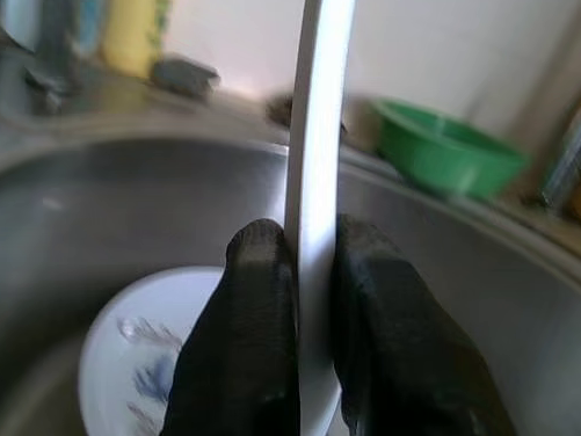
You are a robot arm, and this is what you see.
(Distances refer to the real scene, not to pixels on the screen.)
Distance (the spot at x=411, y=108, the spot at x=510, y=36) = 11.9 cm
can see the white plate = true
